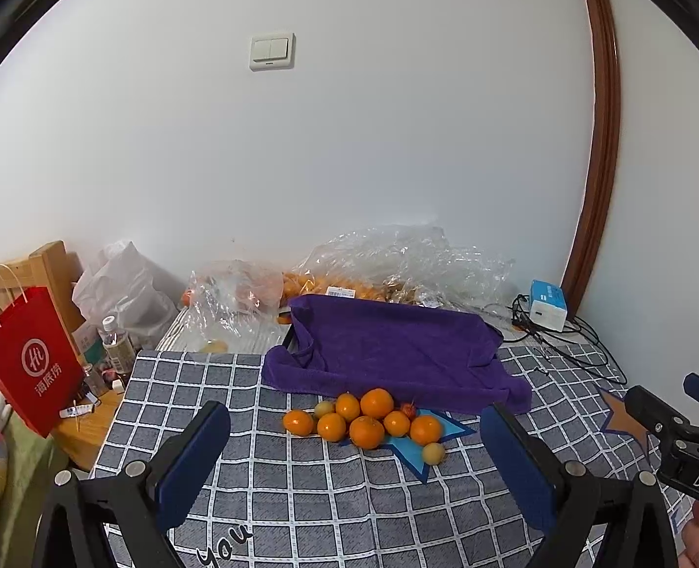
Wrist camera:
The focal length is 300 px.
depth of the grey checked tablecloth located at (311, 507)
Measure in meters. 0.234
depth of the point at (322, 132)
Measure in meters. 0.549
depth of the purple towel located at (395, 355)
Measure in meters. 0.459
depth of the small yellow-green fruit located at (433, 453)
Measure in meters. 0.286
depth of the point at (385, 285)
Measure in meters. 0.613
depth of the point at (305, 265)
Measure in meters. 0.593
